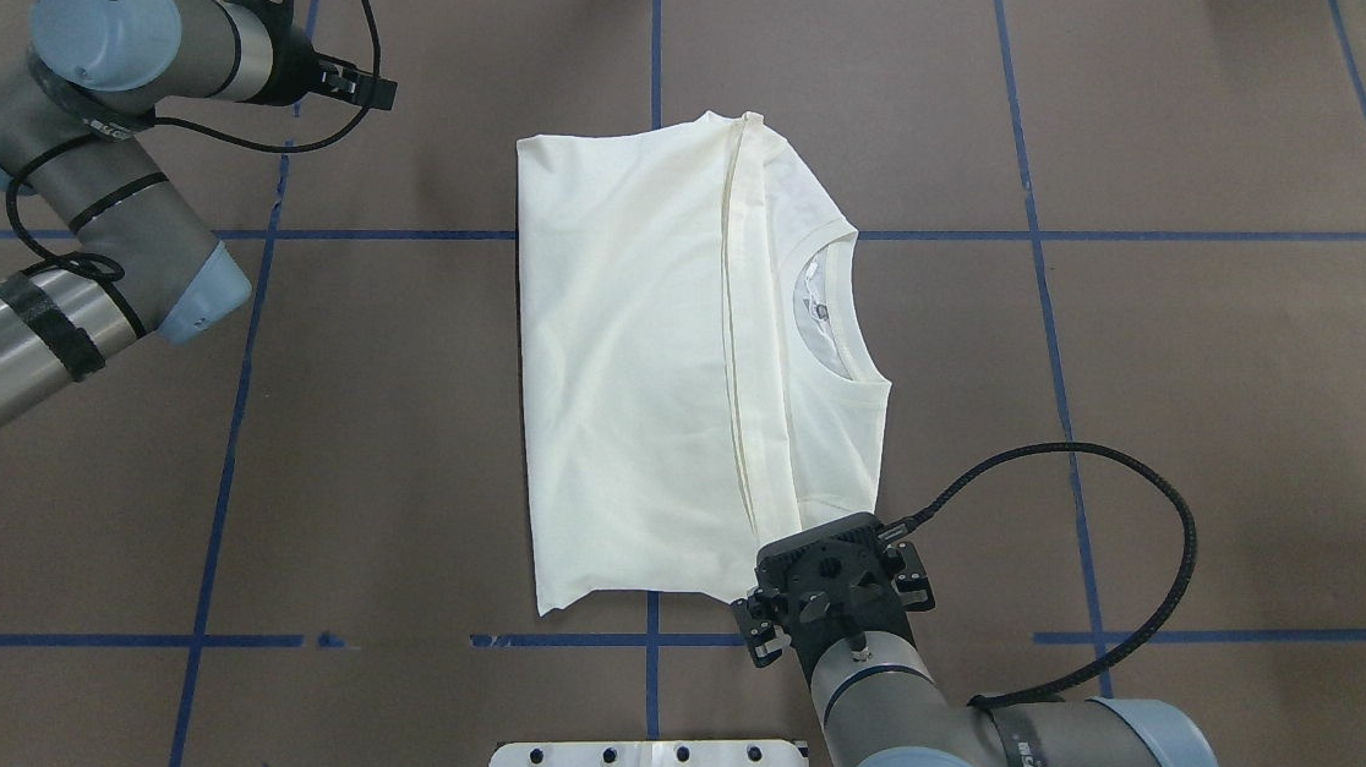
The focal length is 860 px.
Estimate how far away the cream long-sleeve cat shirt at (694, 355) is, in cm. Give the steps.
Endpoints: (523, 375), (864, 335)
Real size ≈ 34.0 cm
Size in pixels = √((864 - 523)² + (375 - 335)²) = 343 px
Distance from the camera = focal length × real size / size in pixels = 860 × 34.0 / 343 = 85.2 cm
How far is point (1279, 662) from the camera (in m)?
0.76
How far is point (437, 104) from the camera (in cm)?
95.2
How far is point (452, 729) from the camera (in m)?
0.73
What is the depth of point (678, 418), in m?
0.82
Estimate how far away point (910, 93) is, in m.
0.97
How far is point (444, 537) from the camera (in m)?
0.79
